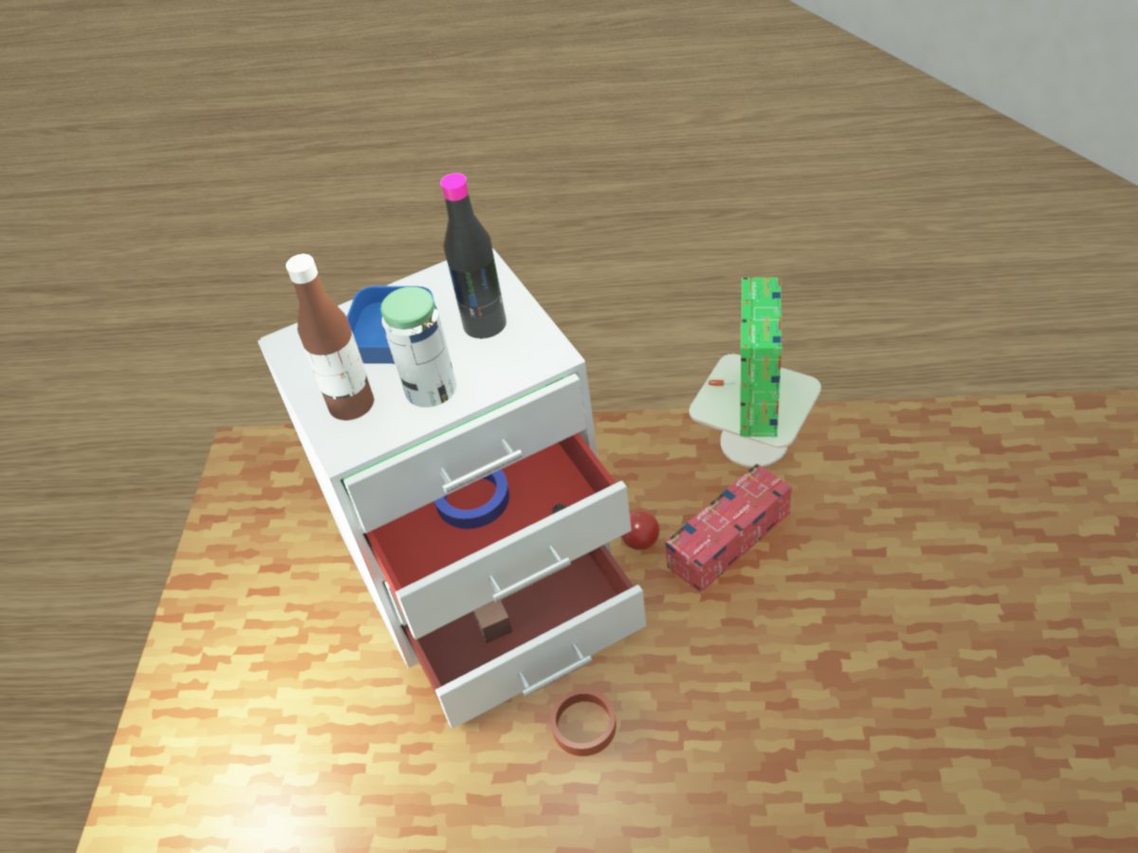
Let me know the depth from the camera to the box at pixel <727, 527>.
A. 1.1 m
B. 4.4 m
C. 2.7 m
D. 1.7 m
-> D.
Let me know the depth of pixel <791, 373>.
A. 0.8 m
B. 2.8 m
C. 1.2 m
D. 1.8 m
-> D.
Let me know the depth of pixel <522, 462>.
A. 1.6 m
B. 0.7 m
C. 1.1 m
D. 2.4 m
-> A.
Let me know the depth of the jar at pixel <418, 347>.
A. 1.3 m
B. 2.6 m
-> A.
